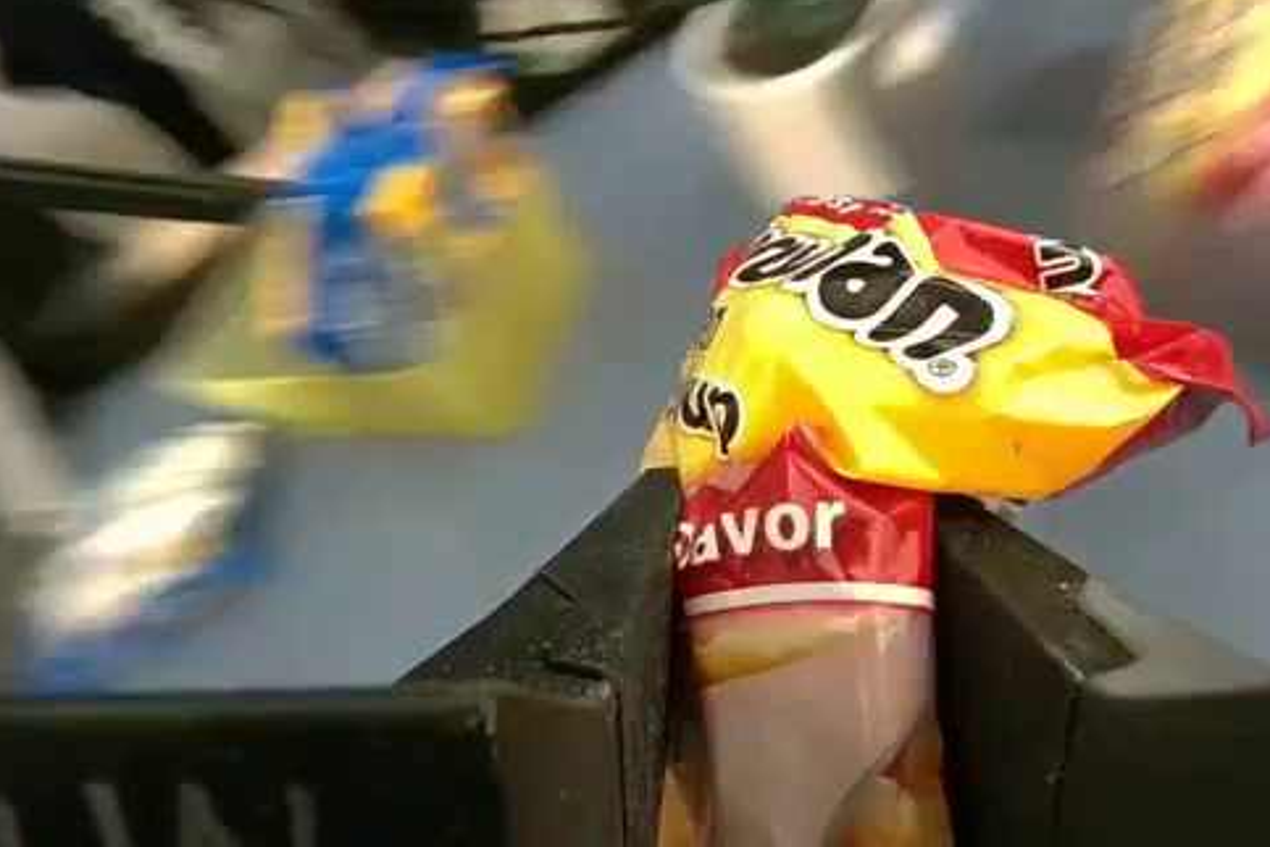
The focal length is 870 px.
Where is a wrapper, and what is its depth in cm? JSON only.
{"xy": [929, 356], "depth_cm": 8.8}
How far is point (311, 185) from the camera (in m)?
0.338
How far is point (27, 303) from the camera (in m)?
0.560
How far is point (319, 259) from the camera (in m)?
0.332
